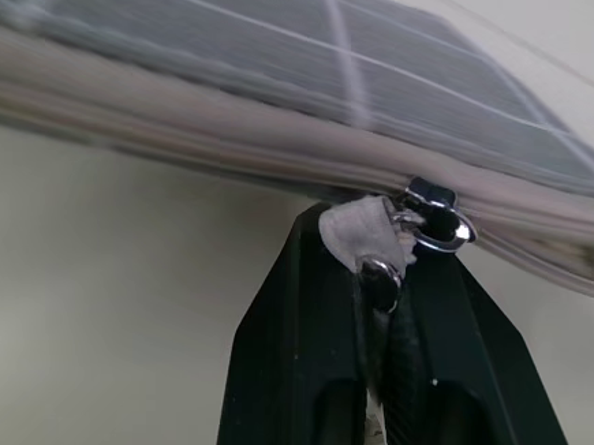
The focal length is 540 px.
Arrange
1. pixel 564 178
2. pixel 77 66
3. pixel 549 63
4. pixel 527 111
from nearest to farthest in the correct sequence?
pixel 77 66 < pixel 564 178 < pixel 527 111 < pixel 549 63

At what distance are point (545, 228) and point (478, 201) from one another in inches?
0.53

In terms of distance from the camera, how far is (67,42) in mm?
64

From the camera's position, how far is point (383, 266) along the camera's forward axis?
6.9 centimetres

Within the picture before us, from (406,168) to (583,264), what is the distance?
3.8 cm

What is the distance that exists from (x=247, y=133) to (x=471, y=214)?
1.43 inches

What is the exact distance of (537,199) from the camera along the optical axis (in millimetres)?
84

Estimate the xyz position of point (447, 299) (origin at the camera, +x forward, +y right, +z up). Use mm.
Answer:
(67, 18, -9)

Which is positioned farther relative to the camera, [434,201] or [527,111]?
[527,111]

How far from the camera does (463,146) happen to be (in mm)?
87

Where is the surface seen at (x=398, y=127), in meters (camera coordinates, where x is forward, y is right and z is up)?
(0.080, 0.015, 0.014)

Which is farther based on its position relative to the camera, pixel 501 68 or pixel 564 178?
pixel 501 68

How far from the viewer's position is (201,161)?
0.072 meters

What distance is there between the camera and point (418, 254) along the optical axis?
71 millimetres

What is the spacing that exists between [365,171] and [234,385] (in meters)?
0.034

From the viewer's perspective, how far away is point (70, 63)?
6.4 centimetres

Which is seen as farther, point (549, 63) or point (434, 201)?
point (549, 63)

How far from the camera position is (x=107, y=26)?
0.239 ft

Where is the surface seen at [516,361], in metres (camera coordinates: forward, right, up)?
(0.064, 0.026, -0.016)

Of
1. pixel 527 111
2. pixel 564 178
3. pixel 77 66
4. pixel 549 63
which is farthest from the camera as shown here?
pixel 549 63

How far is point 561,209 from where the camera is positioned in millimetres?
85

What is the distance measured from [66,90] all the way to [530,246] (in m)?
0.073
